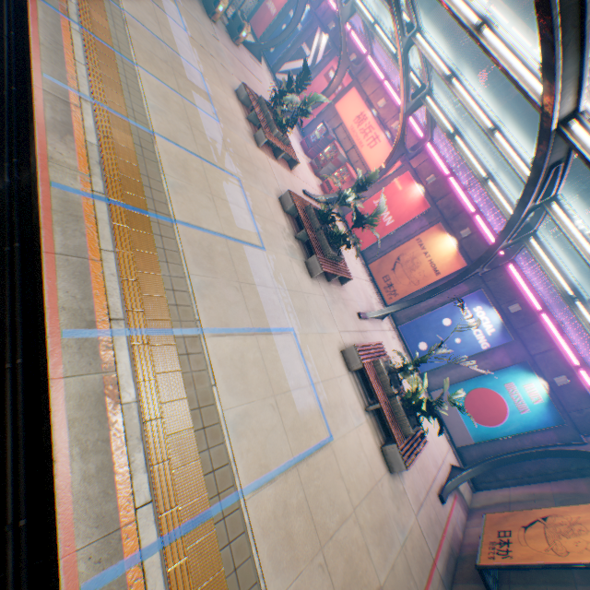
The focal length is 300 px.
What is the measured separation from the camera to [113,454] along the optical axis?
4008 mm

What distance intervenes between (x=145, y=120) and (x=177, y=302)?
565 cm

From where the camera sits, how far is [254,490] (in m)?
5.29

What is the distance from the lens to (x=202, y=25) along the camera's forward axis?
16016 millimetres

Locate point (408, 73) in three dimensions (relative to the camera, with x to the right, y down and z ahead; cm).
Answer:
(426, -829, 1103)

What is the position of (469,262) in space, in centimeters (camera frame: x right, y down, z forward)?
(849, -159, 1434)

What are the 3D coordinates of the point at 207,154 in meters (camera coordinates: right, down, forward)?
(-2.88, -4.65, 9.77)

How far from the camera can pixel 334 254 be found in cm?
1187

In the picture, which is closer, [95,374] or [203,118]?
[95,374]

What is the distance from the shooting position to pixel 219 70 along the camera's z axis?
14.7 metres

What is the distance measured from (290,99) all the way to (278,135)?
1613 millimetres

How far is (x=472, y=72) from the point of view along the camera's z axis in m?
33.9

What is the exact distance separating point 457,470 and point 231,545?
1139cm

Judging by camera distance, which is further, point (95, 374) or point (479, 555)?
point (479, 555)

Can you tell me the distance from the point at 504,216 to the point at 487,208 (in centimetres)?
457

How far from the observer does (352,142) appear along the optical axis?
61.4ft

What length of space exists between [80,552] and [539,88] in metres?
9.05

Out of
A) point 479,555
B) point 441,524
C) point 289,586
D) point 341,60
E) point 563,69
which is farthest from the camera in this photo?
point 341,60

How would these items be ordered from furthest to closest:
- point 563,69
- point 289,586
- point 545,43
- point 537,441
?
1. point 537,441
2. point 289,586
3. point 563,69
4. point 545,43

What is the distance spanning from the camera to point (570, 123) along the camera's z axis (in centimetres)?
450

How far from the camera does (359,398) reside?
9.66 metres

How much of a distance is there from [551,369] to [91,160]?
17084 millimetres

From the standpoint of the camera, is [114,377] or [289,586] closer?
[114,377]
